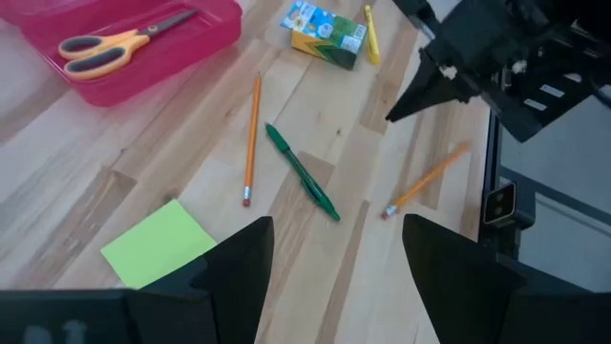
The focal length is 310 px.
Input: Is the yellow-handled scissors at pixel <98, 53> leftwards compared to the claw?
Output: Yes
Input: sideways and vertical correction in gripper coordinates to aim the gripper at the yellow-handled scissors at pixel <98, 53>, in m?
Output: The sideways and vertical offset from the gripper's axis to the yellow-handled scissors at pixel <98, 53> is 0.261 metres left and 0.067 metres up.
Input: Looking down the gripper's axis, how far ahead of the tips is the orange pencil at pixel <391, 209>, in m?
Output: 0.225 metres more.
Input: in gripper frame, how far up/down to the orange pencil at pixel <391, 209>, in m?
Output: The up/down move of the end effector in its own frame that lines it up with the orange pencil at pixel <391, 209> is 0.103 metres down.
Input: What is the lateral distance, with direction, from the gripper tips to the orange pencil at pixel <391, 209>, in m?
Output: For the orange pencil at pixel <391, 209>: 0.085 metres right.
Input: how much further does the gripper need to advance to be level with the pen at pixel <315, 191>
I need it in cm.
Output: 21.9 centimetres along the approach axis.
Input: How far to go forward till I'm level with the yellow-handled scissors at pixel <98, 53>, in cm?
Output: Estimated 29.5 centimetres.
